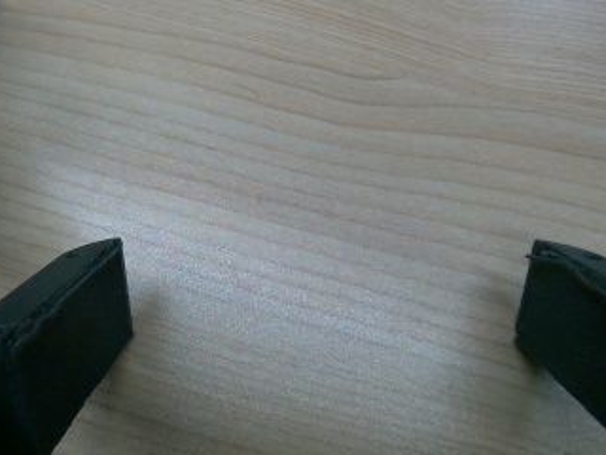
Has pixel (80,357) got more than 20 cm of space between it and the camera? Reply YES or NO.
NO
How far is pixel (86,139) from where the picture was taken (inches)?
4.6 in
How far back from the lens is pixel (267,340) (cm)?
9.6 cm
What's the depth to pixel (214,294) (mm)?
99 mm
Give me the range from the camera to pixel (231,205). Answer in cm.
10.9 cm
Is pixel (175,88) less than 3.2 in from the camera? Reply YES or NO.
NO
